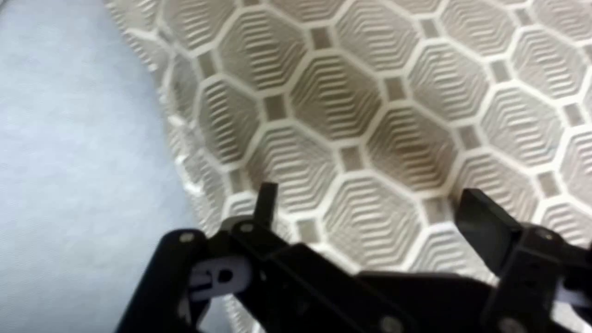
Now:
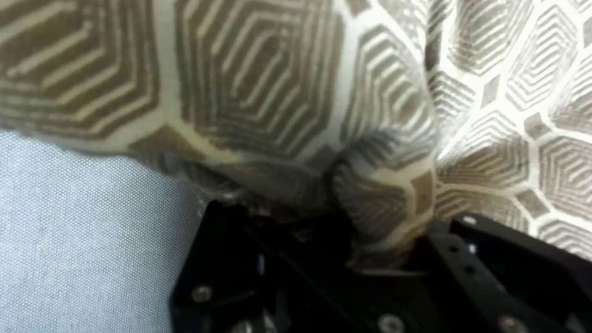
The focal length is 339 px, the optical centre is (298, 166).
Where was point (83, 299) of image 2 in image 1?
hidden
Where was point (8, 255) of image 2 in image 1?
[174, 220]
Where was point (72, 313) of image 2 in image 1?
hidden
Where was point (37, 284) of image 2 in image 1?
hidden
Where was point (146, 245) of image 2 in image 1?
hidden
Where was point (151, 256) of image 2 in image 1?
hidden
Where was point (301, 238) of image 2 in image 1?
on the gripper
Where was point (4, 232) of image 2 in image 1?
[175, 204]
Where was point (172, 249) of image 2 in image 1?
hidden
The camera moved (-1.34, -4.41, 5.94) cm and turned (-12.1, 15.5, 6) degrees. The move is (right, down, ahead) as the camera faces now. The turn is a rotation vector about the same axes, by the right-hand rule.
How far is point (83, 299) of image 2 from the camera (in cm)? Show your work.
Same point in image 1: hidden, so can't triangulate
Depth by eye ≈ 19.6 cm
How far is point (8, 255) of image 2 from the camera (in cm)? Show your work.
Same point in image 1: (174, 220)
Lens distortion: small
Corrected for the turn = (174, 220) rotated by (12.1, -15.5, -6) degrees = (62, 170)
Parallax in y = 170 - 255 = -85 px
Pixels from centre = 170 - 166 = 4 px
Depth = (focal length * move down - pixels from centre * move ahead) / parallax = (339 * (-4.41) - 4 * 5.94) / (-85) = (-1494.99 - 23.76) / (-85) = -1518.75 / (-85) = 17.9 cm
